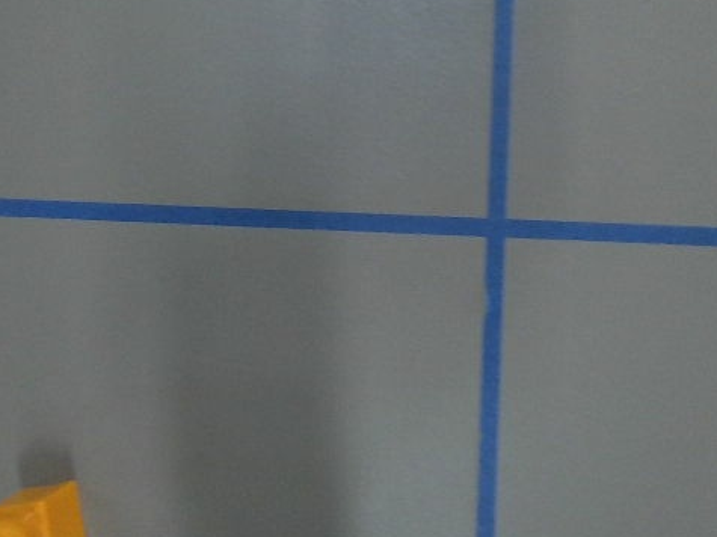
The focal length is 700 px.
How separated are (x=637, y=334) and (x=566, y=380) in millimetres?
44

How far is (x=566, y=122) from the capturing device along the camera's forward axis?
1.210ft

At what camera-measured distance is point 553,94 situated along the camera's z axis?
36.9 cm

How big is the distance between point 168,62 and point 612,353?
0.283 m

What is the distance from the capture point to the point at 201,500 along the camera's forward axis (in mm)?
373

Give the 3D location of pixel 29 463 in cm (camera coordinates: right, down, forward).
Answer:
(-18.0, 10.7, 37.8)

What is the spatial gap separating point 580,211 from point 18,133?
30.6 cm

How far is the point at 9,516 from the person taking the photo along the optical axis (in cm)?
33.8

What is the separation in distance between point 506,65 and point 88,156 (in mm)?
230

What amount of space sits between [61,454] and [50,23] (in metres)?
0.236

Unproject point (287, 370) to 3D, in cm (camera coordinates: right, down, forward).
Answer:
(-3.8, 5.5, 37.2)

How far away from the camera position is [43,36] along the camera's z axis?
0.382 m

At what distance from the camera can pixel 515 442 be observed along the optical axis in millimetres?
366

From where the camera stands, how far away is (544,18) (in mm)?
371

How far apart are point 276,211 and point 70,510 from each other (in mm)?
193

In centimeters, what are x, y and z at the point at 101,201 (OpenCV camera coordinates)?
(-14.0, -3.7, 37.9)

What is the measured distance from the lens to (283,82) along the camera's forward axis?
14.80 inches

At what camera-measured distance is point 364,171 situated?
373mm
